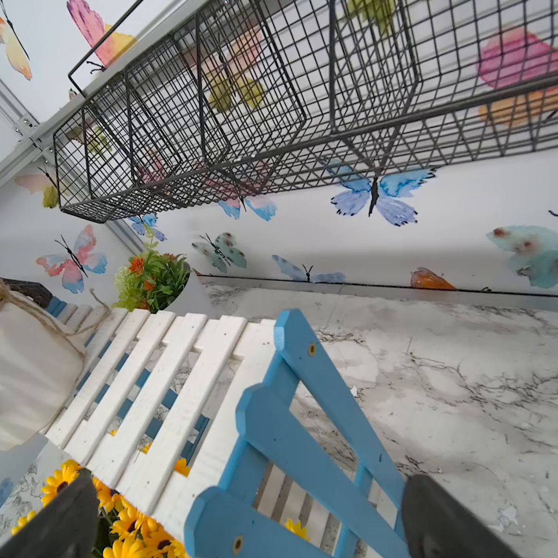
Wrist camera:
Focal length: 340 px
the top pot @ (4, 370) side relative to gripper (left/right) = Left
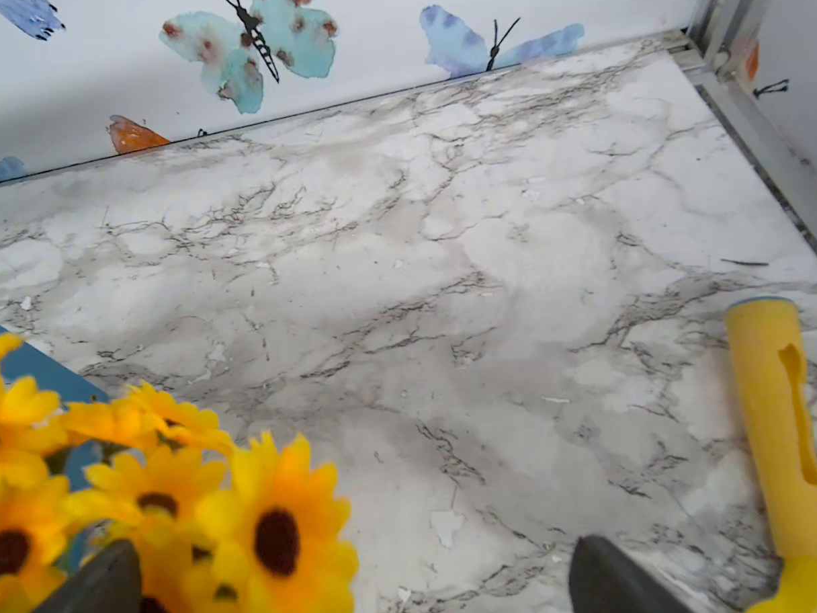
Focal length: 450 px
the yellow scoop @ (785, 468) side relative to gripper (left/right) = Right
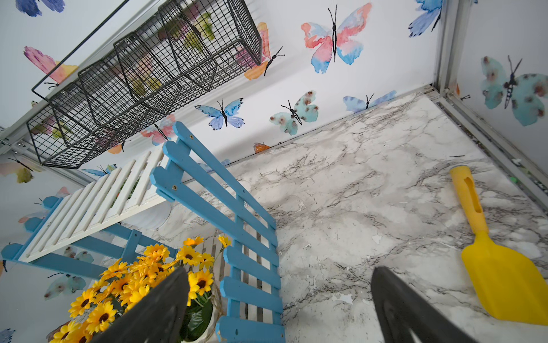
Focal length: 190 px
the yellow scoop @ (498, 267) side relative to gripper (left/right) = Right
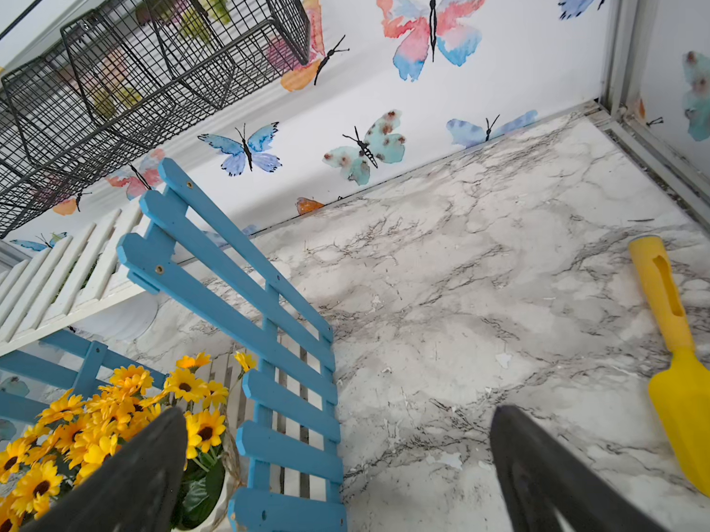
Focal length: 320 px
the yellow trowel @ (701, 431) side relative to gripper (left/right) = Right
